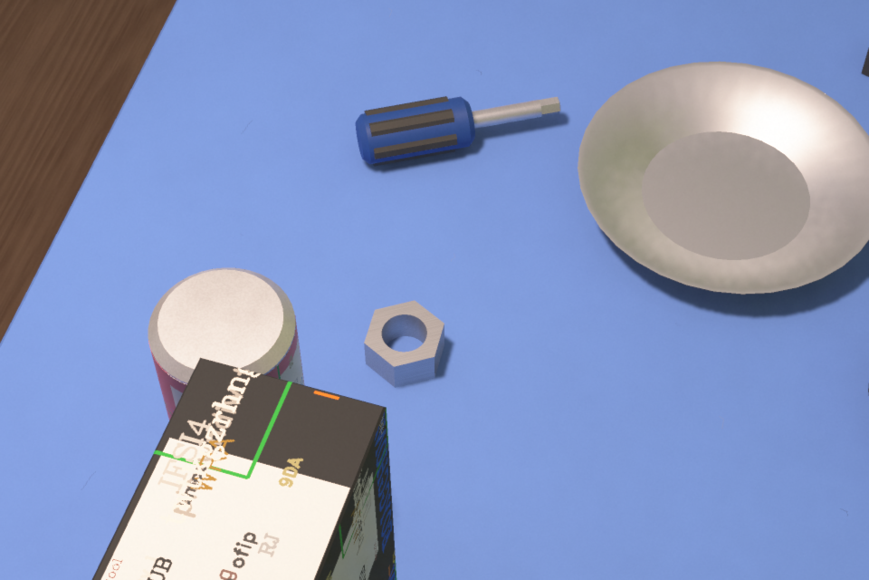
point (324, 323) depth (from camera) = 739 mm
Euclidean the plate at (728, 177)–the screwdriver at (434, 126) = 145 mm
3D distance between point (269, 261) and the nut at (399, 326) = 77 mm
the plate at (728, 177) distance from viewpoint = 784 mm
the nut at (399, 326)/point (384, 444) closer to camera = Point (384, 444)
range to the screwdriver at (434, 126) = 780 mm
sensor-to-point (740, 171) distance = 786 mm
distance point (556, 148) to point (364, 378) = 164 mm
